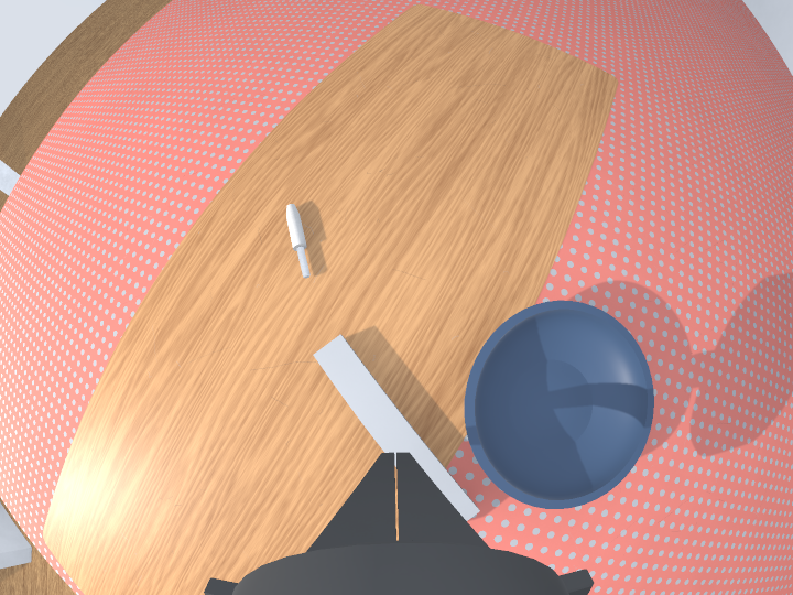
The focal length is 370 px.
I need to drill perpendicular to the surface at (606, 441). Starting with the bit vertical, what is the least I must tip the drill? Around 34 degrees.
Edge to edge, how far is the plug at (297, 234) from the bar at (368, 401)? Around 0.037m.
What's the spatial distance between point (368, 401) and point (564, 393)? Around 0.095m.
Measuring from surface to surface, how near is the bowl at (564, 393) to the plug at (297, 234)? Around 0.094m.
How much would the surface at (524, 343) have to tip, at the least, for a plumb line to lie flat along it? Around 56 degrees.
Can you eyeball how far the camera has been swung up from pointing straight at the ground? Around 18 degrees.
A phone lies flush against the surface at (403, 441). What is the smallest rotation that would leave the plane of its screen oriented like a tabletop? Around 0 degrees.
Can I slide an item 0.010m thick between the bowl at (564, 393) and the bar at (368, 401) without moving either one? Yep.
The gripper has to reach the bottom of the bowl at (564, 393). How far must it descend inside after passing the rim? Around 0.021m.
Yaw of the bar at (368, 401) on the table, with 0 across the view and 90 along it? Around 53 degrees.
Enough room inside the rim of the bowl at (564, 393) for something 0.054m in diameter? Yep.
